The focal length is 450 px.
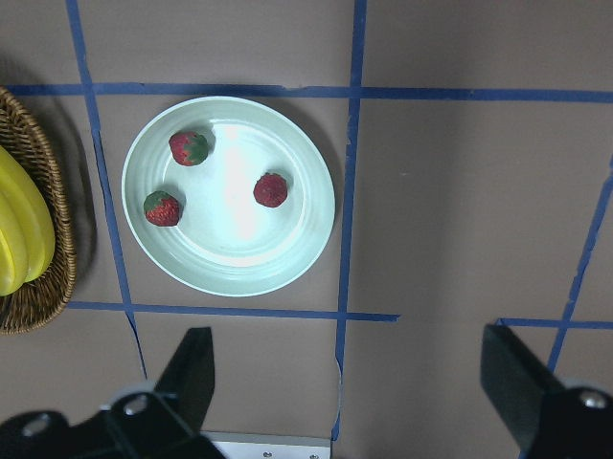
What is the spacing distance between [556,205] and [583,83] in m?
0.110

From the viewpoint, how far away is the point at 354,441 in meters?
0.569

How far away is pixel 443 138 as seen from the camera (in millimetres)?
400

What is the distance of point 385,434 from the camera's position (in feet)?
1.840

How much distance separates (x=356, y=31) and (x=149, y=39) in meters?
0.174

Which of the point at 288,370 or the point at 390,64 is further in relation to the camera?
the point at 288,370

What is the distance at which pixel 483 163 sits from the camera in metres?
0.408

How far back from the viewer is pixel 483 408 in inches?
21.04

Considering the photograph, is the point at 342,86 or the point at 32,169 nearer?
the point at 342,86

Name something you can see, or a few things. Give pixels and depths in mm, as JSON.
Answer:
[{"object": "basket", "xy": [64, 248], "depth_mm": 428}]

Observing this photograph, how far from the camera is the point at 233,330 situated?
503 millimetres

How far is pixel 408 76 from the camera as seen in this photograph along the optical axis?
38.0cm

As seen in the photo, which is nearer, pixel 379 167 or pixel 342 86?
pixel 342 86

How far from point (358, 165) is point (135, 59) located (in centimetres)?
21.6

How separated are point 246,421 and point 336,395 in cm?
12.3

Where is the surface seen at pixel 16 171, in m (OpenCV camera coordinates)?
(-0.266, -0.051, 0.399)

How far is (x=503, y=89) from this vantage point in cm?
38.0

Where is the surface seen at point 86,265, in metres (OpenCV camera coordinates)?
(-0.242, 0.039, 0.477)
